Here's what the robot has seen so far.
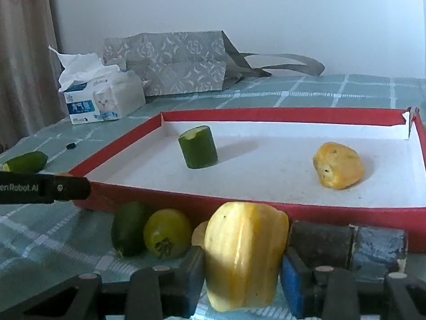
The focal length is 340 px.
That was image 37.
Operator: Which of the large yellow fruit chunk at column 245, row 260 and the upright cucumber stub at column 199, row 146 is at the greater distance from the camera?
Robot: upright cucumber stub
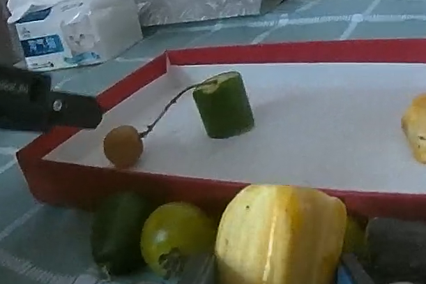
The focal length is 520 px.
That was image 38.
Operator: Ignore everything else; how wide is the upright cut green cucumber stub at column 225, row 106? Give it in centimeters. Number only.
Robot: 3.4
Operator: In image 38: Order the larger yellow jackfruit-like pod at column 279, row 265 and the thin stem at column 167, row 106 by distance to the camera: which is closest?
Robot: larger yellow jackfruit-like pod
